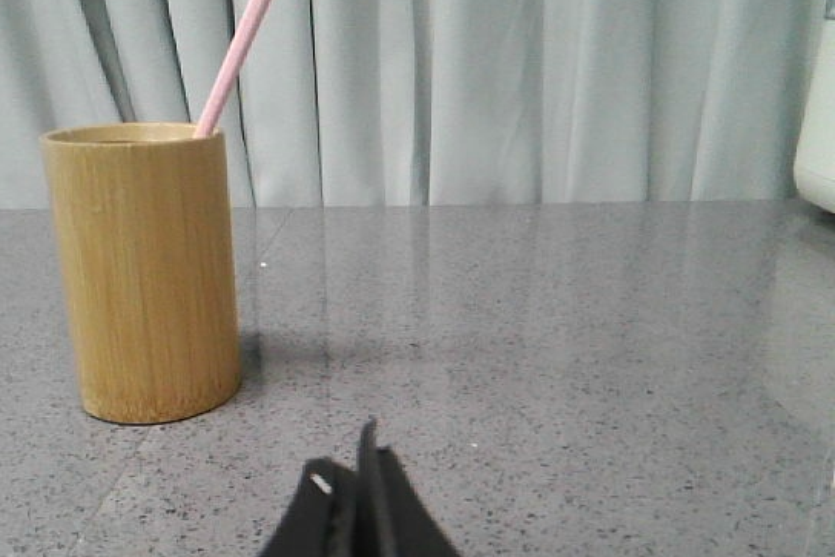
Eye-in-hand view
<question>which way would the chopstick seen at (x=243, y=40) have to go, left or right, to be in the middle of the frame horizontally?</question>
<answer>right</answer>
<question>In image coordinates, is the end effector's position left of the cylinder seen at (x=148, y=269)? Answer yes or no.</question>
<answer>no</answer>
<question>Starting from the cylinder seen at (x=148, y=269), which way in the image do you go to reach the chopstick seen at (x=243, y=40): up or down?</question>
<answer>up</answer>
